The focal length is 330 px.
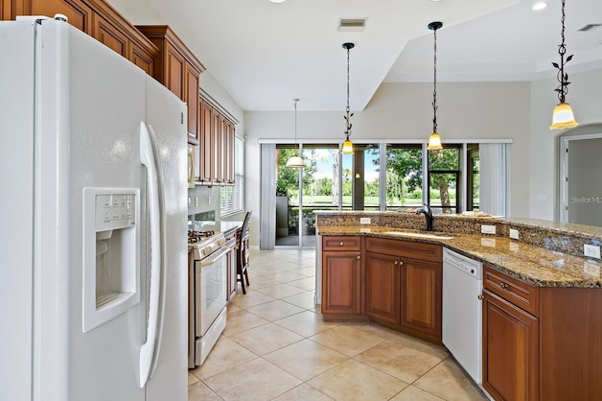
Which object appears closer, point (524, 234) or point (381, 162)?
point (524, 234)

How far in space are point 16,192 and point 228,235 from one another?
284 cm

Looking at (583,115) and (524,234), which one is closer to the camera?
(524,234)

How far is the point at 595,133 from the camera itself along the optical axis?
609 cm

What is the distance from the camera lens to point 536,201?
660 centimetres

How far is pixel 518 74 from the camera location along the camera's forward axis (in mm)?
6360

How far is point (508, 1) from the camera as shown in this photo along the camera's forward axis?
2.82 m

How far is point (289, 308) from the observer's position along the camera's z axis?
3792 mm

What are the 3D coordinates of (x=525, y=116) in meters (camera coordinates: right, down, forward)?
(4.52, -1.69, 6.70)

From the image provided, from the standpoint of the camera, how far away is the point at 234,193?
6.57 metres

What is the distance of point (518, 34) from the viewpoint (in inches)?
183

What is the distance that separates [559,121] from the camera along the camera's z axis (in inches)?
98.2

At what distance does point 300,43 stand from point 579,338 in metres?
3.50

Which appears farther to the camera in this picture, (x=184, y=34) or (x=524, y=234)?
(x=184, y=34)

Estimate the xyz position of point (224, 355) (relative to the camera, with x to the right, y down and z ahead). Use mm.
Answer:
(-616, 1253, 2691)

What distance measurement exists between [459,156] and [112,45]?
22.4ft

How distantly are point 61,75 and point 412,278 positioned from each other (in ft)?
9.40

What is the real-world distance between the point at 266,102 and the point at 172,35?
4.19 meters

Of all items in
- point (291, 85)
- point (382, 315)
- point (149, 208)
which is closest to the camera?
point (149, 208)

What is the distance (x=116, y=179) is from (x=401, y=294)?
2732mm

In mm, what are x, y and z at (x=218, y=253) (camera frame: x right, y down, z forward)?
(-729, 468, 2921)

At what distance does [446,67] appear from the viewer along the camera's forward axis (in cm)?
622

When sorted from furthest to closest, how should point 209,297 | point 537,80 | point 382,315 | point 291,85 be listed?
point 537,80 → point 291,85 → point 382,315 → point 209,297
